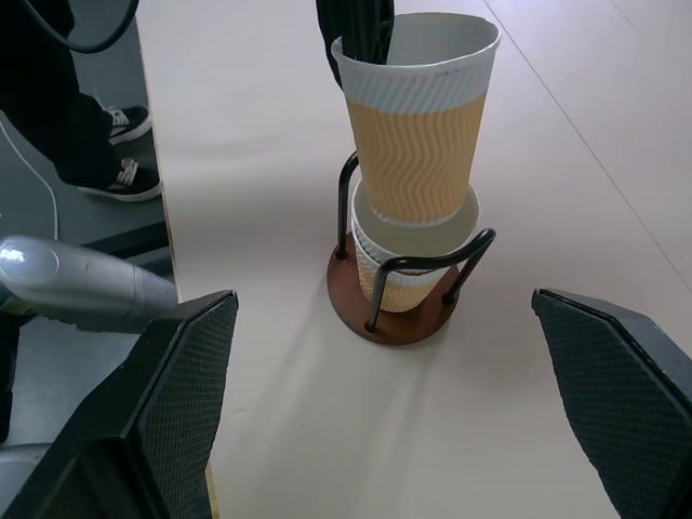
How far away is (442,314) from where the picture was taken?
312 mm

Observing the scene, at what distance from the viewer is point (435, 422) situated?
0.29 metres

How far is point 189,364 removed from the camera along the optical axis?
0.07 meters

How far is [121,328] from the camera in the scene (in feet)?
1.74

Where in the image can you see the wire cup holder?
(431, 261)

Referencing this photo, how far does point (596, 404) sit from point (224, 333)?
76 millimetres

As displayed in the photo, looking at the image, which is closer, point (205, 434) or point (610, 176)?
point (205, 434)

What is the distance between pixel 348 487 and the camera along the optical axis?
0.27m

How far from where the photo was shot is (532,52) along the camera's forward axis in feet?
1.49

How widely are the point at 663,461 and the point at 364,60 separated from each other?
18.0 centimetres

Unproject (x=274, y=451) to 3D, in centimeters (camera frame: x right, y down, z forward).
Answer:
(-4.4, 12.8, 28.2)

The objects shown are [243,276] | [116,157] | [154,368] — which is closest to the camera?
[154,368]

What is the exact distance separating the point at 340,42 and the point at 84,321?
0.46m

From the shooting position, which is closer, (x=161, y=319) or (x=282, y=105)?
(x=161, y=319)

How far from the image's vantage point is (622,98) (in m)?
0.43

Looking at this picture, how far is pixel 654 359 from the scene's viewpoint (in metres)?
0.07

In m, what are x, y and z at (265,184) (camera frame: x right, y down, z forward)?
(-0.067, -0.066, 0.376)

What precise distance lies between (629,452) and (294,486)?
246 millimetres
